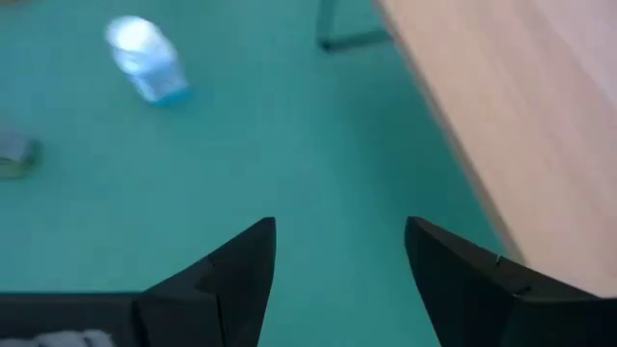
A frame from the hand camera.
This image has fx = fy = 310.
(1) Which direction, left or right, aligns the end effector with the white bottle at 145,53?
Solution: left
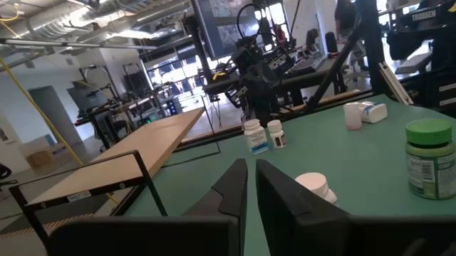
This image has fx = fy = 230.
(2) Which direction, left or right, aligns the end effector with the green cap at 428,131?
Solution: right
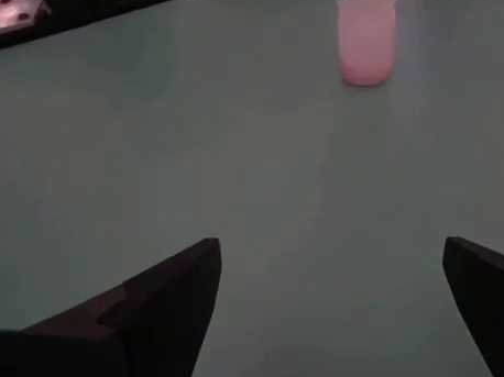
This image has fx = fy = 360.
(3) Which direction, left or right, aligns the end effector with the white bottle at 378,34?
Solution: right
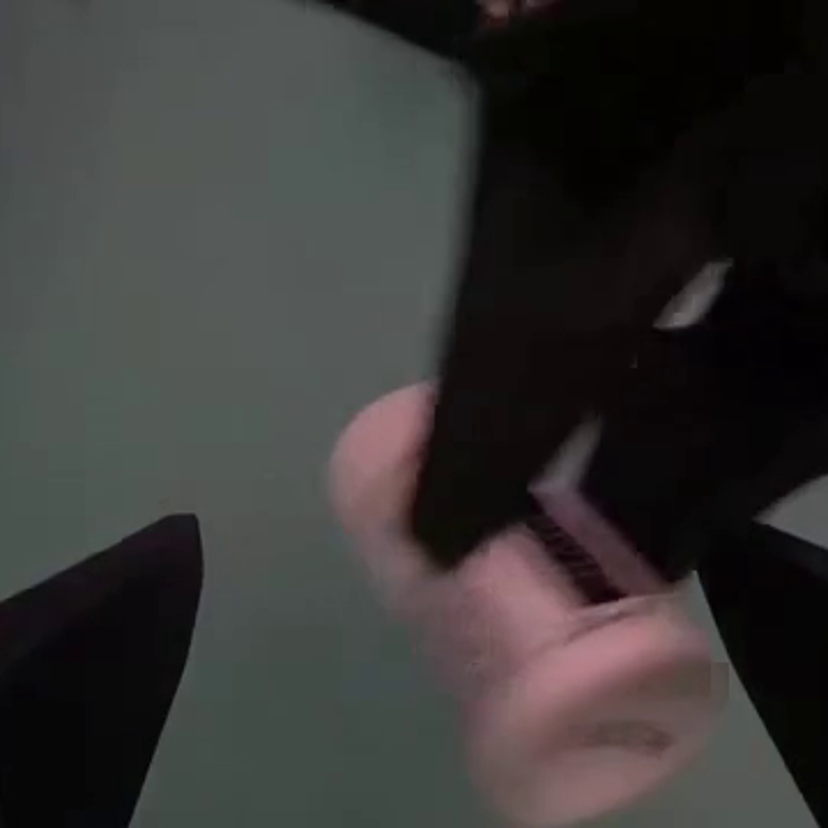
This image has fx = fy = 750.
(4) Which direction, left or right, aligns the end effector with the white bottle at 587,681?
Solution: right
